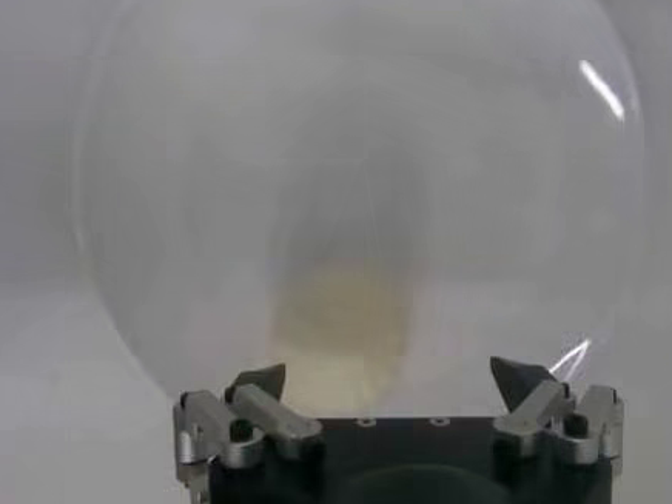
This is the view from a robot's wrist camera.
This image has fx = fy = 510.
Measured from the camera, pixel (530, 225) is 0.310 meters away.
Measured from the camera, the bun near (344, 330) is 0.301 meters away.
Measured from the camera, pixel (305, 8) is 0.269 meters away.
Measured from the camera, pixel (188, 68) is 0.262 meters away.
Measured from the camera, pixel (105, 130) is 0.259 meters away.
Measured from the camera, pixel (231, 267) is 0.287 meters away.
